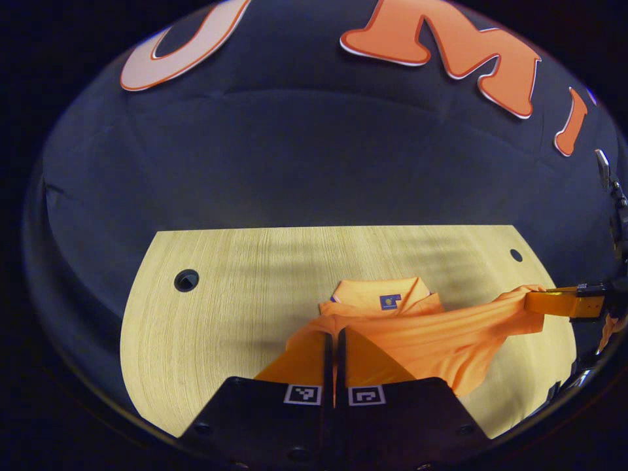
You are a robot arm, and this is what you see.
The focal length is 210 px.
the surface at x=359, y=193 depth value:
372 millimeters
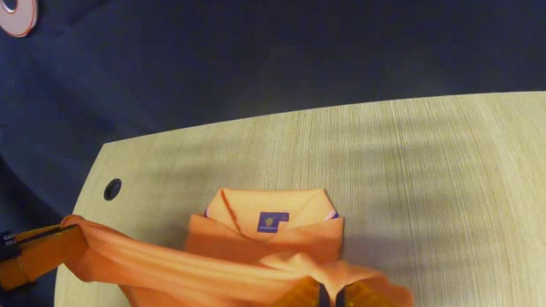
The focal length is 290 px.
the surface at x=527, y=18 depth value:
193 millimeters
